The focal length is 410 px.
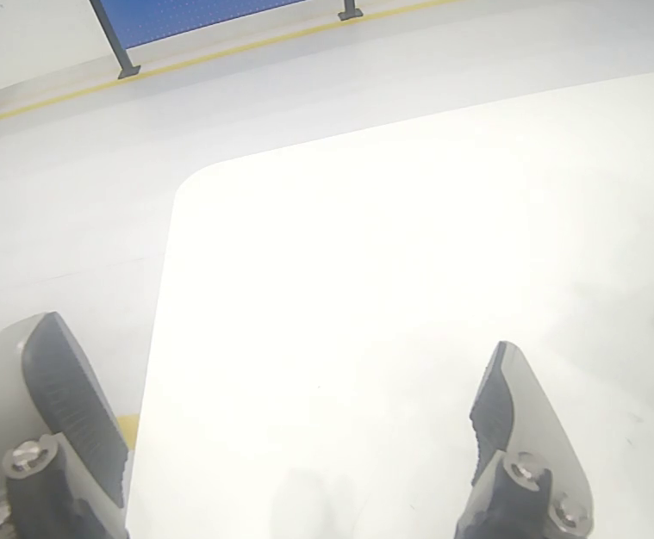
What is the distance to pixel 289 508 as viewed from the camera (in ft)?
0.713

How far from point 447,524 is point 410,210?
25.3 centimetres

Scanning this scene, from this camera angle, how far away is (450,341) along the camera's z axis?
281mm

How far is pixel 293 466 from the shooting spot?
0.234 meters

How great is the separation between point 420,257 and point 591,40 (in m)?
2.323

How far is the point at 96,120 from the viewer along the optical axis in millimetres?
2262

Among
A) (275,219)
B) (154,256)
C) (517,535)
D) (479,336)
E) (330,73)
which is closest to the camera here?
(517,535)

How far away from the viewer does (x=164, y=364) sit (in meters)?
0.299

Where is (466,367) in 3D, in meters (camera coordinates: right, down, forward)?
(0.090, 0.063, 0.267)

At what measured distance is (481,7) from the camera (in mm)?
2481

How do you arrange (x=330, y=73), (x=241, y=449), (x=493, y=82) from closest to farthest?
(x=241, y=449) < (x=493, y=82) < (x=330, y=73)

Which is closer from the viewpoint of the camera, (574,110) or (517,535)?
(517,535)

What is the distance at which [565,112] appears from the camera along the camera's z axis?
43.8 centimetres

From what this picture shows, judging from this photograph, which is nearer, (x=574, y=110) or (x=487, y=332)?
(x=487, y=332)

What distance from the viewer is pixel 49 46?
2498 mm

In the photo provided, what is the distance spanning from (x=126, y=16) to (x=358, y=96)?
5.189 feet

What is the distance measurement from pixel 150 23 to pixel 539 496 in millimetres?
3097

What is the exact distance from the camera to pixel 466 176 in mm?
395

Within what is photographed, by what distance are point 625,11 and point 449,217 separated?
2658 mm

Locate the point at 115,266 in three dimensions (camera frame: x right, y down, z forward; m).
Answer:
(-0.746, -0.015, 1.415)

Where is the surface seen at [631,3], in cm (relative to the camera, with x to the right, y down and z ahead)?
(157.9, -138.5, 230.4)

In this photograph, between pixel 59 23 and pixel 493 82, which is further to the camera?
pixel 59 23

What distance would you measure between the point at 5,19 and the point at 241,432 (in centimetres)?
318.3
